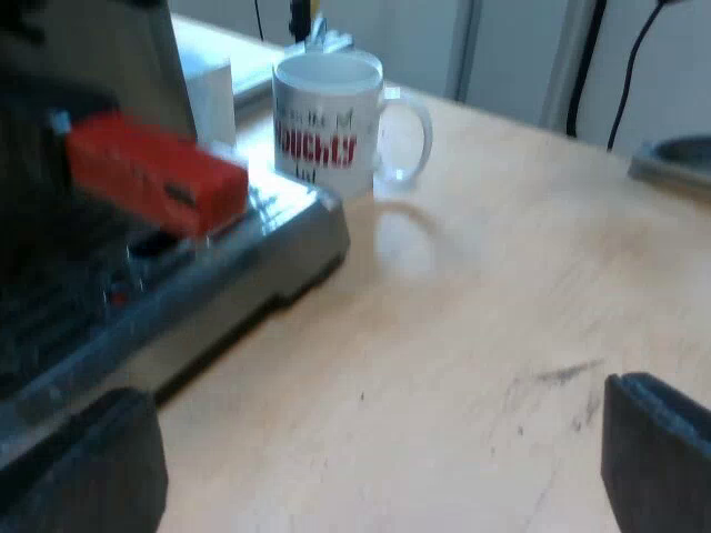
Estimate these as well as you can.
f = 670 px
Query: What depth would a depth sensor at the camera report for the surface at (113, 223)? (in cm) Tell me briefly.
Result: The surface at (113, 223) is at a depth of 38.6 cm.
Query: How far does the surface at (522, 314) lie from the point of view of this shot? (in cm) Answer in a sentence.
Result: Judging by eye, the surface at (522, 314) is 43.4 cm from the camera.
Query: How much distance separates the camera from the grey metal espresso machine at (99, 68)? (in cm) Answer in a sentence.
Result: From the lens, the grey metal espresso machine at (99, 68) is about 39.6 cm away.
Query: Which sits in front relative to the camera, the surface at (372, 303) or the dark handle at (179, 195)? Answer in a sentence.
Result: Comparing the surface at (372, 303) with the dark handle at (179, 195), the nearer to the camera is the dark handle at (179, 195).
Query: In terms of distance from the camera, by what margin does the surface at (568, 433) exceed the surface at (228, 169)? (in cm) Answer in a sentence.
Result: Behind the surface at (228, 169), at a greater camera distance, sits the surface at (568, 433), by 18.6 cm.
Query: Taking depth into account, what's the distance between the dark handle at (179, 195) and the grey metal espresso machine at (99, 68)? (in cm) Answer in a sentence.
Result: The straight-line distance between the dark handle at (179, 195) and the grey metal espresso machine at (99, 68) is 27.7 cm.
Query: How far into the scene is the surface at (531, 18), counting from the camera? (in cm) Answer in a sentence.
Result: Looking through the camera, the surface at (531, 18) is about 141.9 cm away.
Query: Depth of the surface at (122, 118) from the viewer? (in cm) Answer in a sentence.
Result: The distance from the camera to the surface at (122, 118) is 18.8 cm.
